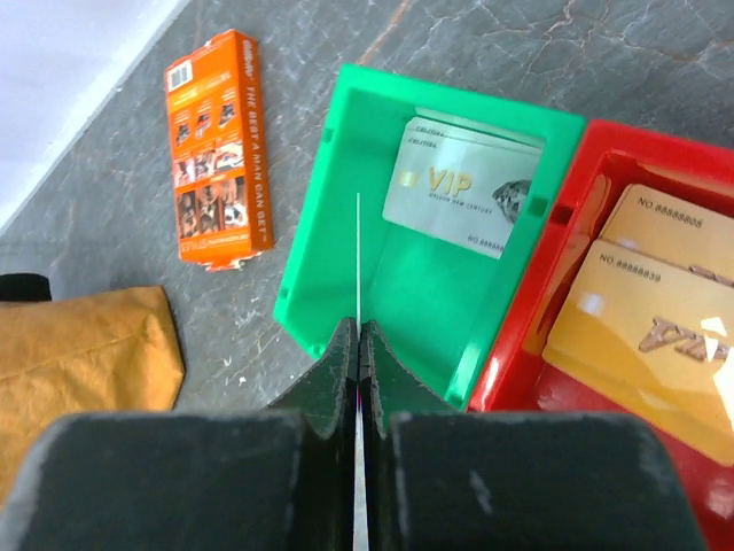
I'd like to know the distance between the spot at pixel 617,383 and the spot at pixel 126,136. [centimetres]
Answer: 52.4 centimeters
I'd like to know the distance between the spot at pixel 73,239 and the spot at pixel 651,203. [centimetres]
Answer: 65.3 centimeters
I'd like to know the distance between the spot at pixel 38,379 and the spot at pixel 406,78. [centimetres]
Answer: 39.3 centimeters
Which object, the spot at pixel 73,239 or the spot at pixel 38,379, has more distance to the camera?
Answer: The spot at pixel 73,239
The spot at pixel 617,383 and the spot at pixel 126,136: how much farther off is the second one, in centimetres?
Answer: 29.4 centimeters
